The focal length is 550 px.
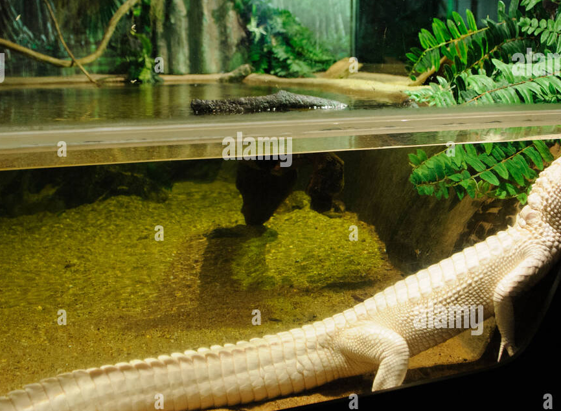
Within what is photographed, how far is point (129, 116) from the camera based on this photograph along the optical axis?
6.86ft

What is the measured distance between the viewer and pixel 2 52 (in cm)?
489

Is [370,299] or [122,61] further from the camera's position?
[122,61]

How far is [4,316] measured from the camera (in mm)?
1072

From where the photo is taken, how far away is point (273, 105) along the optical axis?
2.34 meters

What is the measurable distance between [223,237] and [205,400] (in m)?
0.34

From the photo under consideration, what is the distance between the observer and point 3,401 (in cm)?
102

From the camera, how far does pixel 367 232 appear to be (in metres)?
1.29

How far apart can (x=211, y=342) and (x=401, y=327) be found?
18.5 inches

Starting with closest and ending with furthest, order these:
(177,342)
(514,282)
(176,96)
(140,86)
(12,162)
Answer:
(12,162), (177,342), (514,282), (176,96), (140,86)

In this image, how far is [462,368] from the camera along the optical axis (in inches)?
51.7

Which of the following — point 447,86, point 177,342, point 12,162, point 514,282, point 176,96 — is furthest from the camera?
point 176,96

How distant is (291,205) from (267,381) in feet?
1.28

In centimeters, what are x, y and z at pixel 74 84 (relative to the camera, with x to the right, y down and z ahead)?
(-175, -103, 455)

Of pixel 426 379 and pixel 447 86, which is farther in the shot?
pixel 447 86

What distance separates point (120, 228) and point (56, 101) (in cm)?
218

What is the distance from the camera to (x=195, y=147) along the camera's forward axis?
1.06m

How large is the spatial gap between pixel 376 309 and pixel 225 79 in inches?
153

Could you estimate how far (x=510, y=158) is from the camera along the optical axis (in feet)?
4.52

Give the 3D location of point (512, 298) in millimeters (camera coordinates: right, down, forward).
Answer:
(562, 225, 1371)

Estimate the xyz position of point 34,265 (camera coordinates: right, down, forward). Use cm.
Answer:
(-49, 12, 107)

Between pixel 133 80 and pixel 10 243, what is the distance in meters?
3.97

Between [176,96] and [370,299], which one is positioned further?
[176,96]
